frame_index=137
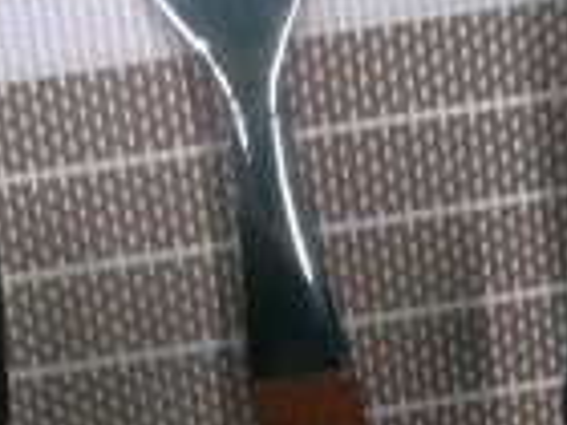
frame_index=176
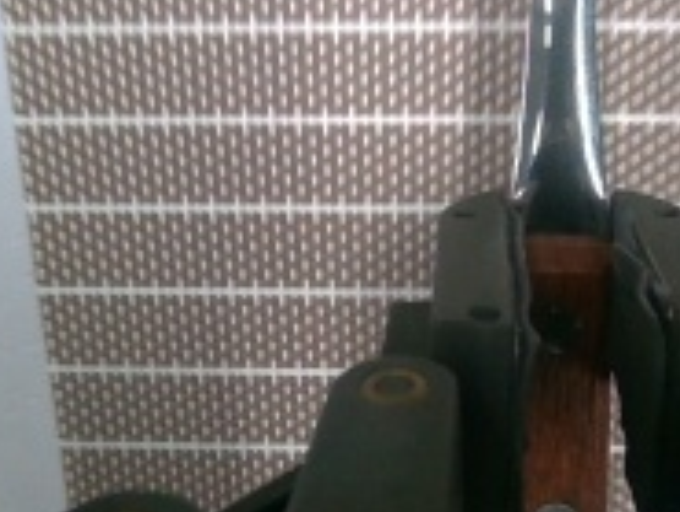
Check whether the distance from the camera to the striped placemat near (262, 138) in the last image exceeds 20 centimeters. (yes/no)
No
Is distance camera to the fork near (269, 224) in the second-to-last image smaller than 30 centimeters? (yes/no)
Yes
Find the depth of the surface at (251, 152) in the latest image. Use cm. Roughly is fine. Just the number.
12
